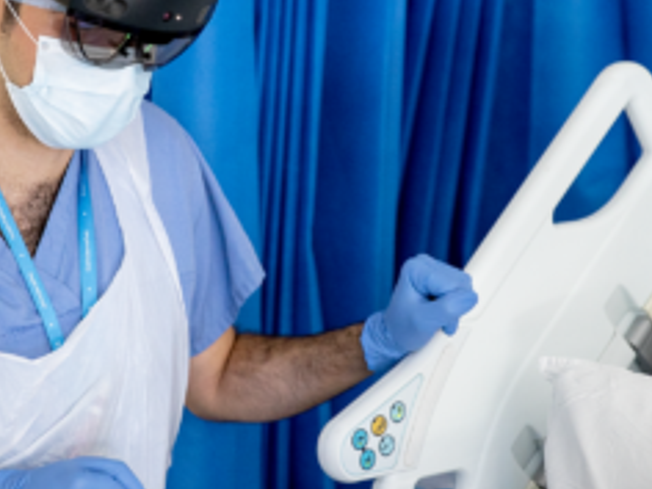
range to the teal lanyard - 1.38m.
